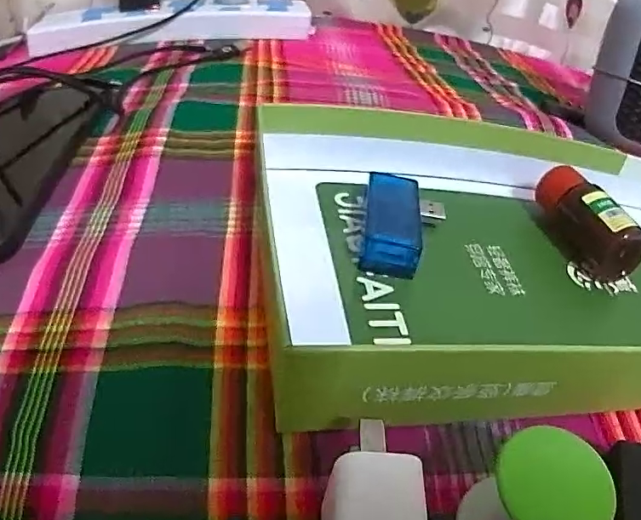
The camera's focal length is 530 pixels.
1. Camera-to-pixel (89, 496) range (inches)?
4.6 inches from the camera.
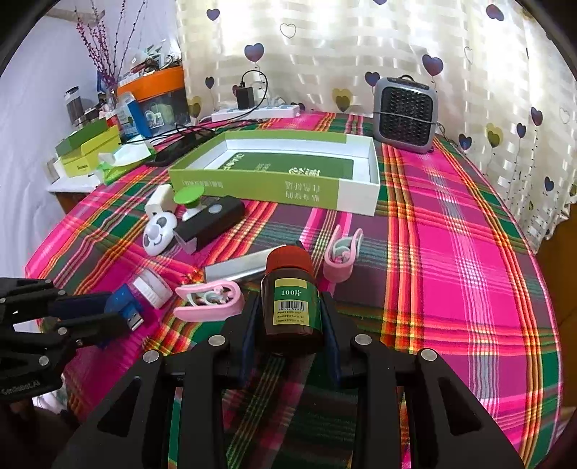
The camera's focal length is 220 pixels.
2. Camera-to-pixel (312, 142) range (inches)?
12.1 inches from the camera.
